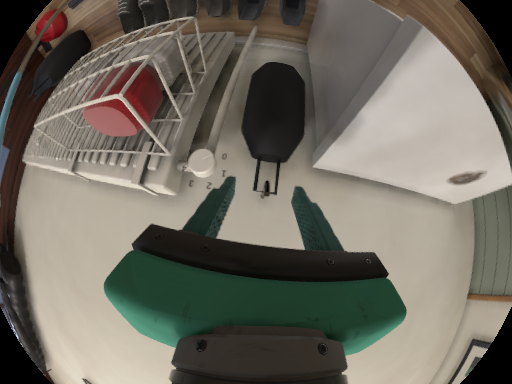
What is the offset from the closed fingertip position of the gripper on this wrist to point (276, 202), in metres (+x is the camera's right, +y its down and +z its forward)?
(0.028, 0.022, 0.107)

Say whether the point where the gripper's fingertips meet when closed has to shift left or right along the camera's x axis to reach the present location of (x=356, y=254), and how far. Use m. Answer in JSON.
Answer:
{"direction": "right", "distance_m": 0.044}

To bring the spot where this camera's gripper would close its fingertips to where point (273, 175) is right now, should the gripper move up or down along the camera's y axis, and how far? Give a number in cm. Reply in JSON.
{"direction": "up", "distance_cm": 3.0}

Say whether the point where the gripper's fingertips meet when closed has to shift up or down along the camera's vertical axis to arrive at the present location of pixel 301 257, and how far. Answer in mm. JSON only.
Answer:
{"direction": "down", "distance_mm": 33}

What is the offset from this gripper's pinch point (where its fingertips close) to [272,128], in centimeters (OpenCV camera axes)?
(1.5, -9.6, 4.1)

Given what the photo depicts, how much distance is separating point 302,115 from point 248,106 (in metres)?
0.095

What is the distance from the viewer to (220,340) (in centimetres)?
3.1

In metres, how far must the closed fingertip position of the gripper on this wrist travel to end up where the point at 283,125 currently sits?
0.114

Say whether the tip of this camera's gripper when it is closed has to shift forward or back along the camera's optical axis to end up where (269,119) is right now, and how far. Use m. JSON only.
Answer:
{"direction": "forward", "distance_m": 0.039}

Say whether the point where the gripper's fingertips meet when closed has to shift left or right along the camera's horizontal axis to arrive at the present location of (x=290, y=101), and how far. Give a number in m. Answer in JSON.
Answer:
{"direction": "right", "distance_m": 0.049}

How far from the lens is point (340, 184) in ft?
1.083

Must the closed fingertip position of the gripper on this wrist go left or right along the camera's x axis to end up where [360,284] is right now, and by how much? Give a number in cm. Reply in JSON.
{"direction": "right", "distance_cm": 3.5}

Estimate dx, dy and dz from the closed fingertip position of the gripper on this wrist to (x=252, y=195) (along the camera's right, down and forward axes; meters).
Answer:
(-0.017, 0.009, 0.108)

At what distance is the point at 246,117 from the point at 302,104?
4.21 inches

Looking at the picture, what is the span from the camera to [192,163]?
0.234 metres

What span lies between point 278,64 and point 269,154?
234mm

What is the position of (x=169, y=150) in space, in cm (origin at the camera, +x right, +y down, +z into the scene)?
(-13.8, -6.6, 24.0)

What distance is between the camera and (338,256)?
7.5cm

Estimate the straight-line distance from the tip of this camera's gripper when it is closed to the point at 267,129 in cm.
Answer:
10.4

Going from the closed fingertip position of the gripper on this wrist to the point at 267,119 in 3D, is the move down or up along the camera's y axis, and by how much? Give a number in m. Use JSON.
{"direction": "up", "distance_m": 0.111}
